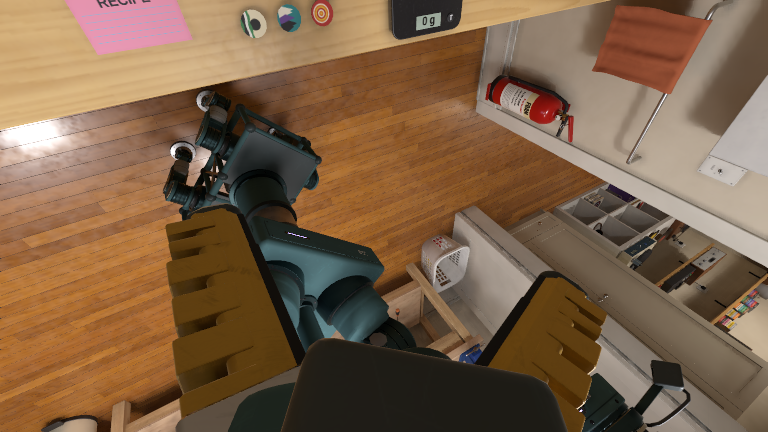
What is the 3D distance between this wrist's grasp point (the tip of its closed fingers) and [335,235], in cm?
206.7

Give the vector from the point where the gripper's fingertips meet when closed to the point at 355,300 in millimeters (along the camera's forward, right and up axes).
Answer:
(669, -73, -193)

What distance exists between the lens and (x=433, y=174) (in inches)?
90.16

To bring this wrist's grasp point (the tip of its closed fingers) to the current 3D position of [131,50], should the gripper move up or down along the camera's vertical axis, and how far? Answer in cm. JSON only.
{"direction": "up", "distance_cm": 26.6}

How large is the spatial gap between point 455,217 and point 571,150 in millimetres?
1212

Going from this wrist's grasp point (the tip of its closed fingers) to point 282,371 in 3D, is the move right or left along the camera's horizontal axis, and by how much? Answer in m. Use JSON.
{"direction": "left", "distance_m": 0.025}

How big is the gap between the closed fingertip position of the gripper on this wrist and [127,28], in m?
0.57

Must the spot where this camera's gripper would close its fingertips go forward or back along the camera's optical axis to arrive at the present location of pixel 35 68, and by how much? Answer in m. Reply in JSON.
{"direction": "forward", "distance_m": 0.305}

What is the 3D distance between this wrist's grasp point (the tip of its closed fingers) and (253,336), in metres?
0.06

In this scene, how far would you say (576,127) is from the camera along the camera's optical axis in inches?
61.43

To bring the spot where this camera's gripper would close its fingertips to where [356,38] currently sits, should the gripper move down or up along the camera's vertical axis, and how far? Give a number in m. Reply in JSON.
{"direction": "up", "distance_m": 0.367}

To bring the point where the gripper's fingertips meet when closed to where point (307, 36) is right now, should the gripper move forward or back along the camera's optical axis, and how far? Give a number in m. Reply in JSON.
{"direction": "forward", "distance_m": 0.445}

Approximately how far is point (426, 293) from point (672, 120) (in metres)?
1.89

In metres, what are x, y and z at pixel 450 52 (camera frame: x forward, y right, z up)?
(1.766, 0.371, 0.912)

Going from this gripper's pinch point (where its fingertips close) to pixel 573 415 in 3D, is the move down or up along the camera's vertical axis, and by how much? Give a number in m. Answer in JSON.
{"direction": "down", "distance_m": 0.028}

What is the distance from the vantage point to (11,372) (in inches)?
63.25

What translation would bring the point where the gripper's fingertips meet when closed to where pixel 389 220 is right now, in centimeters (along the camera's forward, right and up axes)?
(222.1, 3.9, -1.3)

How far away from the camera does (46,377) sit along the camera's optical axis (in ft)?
5.64

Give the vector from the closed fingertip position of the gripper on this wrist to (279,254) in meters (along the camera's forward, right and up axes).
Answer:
(0.537, -0.222, -0.061)

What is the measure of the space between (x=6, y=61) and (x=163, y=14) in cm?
20.3
